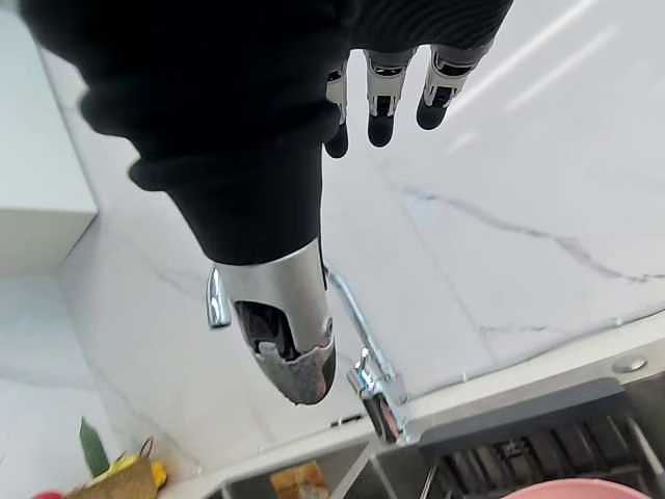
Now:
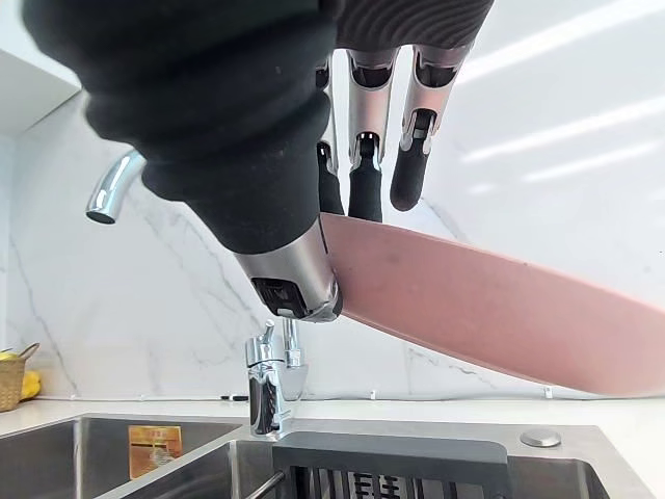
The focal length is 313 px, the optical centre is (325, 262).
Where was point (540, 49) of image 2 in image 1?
hidden
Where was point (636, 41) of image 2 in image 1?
out of view
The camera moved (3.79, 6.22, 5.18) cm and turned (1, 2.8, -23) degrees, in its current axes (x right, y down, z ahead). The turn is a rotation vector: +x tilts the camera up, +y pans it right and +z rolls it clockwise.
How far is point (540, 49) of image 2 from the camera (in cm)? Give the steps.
Match in image 1: hidden, so can't triangulate
Depth ≈ 42.2 cm
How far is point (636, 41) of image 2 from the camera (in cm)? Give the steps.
Match in image 1: out of view, so can't triangulate
Depth ≈ 37.9 cm
